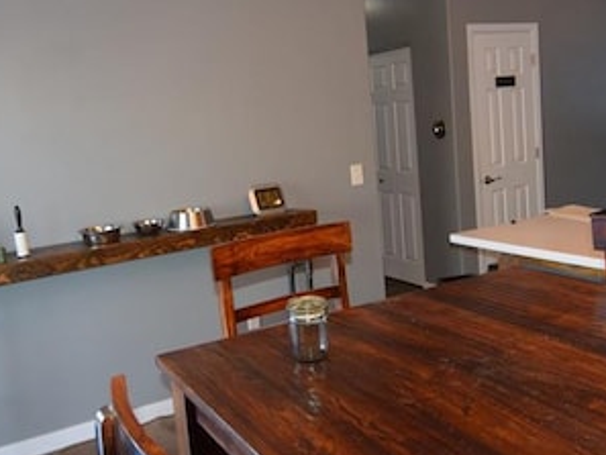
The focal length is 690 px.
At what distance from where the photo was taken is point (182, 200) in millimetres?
3535

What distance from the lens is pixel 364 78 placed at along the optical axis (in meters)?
3.97

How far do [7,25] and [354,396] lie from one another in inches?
101

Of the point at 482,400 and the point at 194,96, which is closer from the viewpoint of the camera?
the point at 482,400

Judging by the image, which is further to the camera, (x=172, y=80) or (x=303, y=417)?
(x=172, y=80)

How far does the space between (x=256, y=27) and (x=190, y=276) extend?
53.3 inches

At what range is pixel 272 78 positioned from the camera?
372cm

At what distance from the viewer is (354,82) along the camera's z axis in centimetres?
396

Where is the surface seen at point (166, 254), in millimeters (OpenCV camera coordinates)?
(-640, 121, 3296)

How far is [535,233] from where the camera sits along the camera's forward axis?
272 cm

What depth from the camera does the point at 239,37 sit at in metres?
3.61

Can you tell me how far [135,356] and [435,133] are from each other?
9.51ft

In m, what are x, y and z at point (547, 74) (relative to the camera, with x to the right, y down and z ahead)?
(1.97, -1.23, 5.44)

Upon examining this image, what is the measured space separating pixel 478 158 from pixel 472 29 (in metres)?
0.95

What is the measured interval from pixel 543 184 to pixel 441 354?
4.45 m

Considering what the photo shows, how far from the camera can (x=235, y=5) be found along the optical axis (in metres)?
3.58

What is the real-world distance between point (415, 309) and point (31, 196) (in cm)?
209

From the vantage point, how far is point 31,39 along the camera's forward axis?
123 inches

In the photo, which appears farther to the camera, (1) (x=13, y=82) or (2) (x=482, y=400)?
(1) (x=13, y=82)

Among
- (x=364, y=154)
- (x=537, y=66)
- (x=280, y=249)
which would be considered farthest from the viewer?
(x=537, y=66)

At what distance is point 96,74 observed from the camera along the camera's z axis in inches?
129

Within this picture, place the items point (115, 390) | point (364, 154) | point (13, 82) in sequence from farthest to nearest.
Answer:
1. point (364, 154)
2. point (13, 82)
3. point (115, 390)

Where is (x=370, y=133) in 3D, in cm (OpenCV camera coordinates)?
(40, -55, 404)
